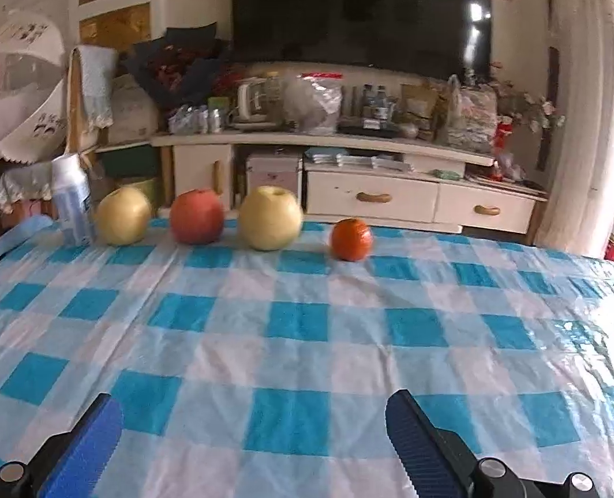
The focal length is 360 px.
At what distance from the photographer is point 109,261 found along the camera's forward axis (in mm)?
407

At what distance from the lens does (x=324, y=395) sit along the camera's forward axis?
0.25 m

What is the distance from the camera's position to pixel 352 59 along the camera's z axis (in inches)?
57.14

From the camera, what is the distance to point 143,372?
24.9 cm

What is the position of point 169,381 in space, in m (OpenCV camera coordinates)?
(-0.105, 0.101, 0.244)

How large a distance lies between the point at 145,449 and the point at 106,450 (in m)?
0.13

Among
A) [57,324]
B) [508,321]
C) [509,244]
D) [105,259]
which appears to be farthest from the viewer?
[509,244]

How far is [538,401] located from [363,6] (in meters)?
1.64

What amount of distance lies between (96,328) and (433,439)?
31.4 cm

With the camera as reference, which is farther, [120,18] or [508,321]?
[120,18]

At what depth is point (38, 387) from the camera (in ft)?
0.70

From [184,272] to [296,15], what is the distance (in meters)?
1.45

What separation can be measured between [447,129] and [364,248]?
1.24 metres

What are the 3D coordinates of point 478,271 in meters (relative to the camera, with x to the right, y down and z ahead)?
(0.230, 0.023, 0.436)

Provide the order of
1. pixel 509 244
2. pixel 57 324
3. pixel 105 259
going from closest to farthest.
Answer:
pixel 57 324 → pixel 105 259 → pixel 509 244

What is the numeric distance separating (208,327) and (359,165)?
1250 millimetres

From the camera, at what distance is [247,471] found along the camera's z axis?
7.25 inches

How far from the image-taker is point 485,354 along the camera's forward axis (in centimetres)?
29.3

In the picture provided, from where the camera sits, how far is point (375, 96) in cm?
149.9

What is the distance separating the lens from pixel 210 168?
1404 millimetres

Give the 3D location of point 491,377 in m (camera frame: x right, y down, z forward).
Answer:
(0.166, 0.104, 0.267)

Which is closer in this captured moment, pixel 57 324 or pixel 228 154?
pixel 57 324

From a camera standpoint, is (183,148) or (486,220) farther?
(486,220)
